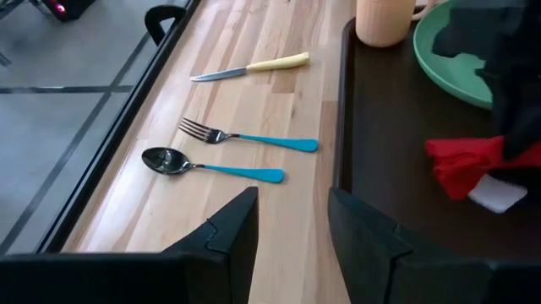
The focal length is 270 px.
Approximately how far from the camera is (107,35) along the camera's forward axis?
2.519 meters

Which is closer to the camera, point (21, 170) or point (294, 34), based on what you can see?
point (294, 34)

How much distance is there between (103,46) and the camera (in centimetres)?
240.2

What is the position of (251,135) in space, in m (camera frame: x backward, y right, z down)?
(-0.395, -0.030, -0.028)

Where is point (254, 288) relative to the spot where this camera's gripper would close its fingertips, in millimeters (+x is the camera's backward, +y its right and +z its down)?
(-169, -29, 117)

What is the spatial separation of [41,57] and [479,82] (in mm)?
3304

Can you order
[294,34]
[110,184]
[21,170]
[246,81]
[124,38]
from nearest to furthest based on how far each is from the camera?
[110,184] → [246,81] → [294,34] → [21,170] → [124,38]

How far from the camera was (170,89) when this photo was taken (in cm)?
49.2

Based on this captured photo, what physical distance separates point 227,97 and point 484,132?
0.358m

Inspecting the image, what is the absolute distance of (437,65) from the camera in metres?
0.376

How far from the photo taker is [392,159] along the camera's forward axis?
0.328 meters

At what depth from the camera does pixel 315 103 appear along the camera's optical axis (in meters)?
0.407

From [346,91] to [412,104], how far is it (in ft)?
0.292

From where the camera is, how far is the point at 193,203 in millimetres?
348

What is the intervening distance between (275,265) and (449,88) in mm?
292

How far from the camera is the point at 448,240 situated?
266 millimetres

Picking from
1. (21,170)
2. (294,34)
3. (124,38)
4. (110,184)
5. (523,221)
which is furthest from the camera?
(124,38)

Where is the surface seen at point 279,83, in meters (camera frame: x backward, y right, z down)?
(-0.446, 0.011, -0.117)

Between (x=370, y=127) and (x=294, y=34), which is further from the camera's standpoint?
(x=294, y=34)

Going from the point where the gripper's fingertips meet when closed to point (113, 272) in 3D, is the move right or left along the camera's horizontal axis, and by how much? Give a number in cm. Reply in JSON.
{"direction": "left", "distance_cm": 3.0}

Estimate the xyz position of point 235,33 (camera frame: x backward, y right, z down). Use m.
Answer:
(-0.558, -0.076, -0.248)

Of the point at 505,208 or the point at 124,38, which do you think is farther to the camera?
the point at 124,38

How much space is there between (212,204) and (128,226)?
11.4 centimetres

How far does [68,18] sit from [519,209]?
12.524 feet

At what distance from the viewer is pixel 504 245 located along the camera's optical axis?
0.254 meters

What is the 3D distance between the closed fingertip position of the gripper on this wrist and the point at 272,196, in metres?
0.226

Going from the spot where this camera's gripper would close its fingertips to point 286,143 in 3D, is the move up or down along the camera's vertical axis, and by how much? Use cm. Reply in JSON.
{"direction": "up", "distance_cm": 3.5}
